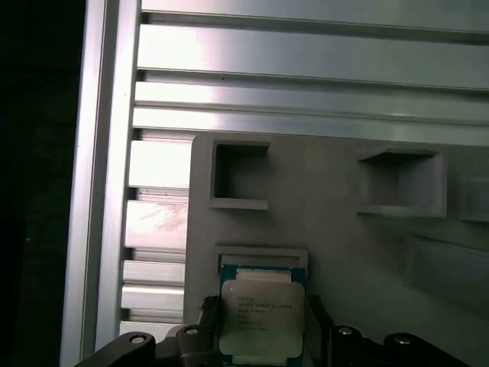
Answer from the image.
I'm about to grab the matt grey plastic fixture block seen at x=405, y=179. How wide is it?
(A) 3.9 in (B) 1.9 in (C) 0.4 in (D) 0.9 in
(B) 1.9 in
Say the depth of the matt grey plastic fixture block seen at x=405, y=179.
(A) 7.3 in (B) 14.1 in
(A) 7.3 in
